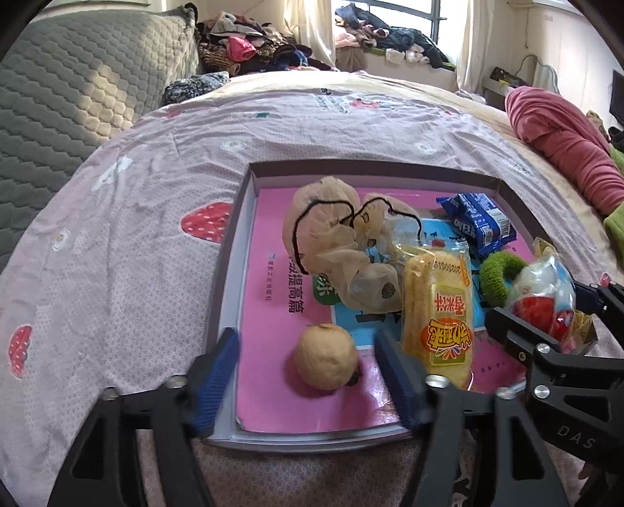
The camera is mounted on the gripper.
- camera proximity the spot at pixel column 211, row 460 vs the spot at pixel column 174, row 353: spot at pixel column 211, row 460
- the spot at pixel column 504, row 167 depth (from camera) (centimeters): 33
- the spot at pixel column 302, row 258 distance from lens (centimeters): 13
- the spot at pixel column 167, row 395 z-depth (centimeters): 6
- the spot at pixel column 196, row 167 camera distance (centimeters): 28
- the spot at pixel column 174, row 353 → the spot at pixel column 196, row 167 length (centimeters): 23
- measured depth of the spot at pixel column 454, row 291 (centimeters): 12
